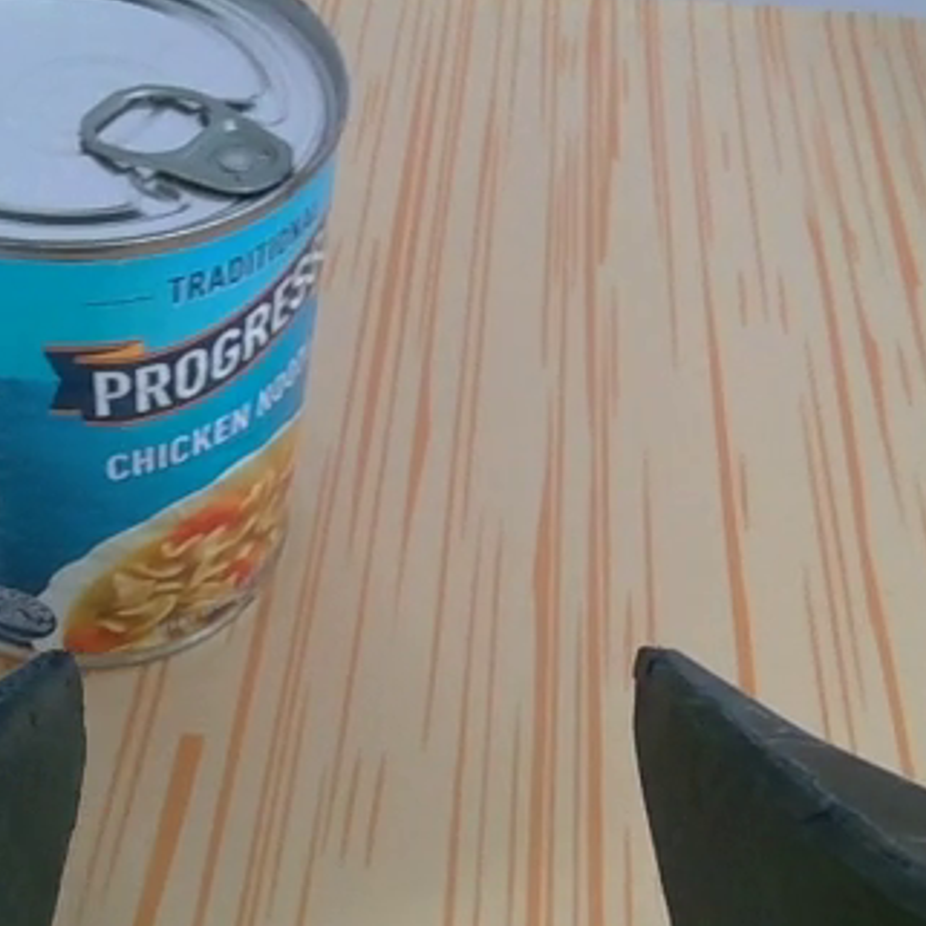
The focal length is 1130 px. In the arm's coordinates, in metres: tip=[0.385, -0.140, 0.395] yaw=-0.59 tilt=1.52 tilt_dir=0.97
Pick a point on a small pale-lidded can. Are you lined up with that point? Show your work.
Small pale-lidded can: pixel (53, 131)
Where the gripper would land if lowered straight down: (343, 873)
Error right in the image ≈ -0.045 m
Error up in the image ≈ 0.070 m
Image right, in the arm's axes = (cos(yaw), sin(yaw)) = (cos(-0.59), sin(-0.59)) = (0.831, -0.556)
Image up, in the arm's axes = (-sin(yaw), cos(yaw)) = (0.556, 0.831)
Move = error right × image right + error up × image up = -0.045 × (0.831, -0.556) + 0.070 × (0.556, 0.831) = (0.002, 0.083) m
New position = tip + move = (0.385, -0.140) + (0.002, 0.083) = (0.387, -0.057) m
Length of the move = √(0.002² + 0.083²) = 0.083 m
Lined up (within 0.02 m)? 0.083 ≥ 0.02, so no
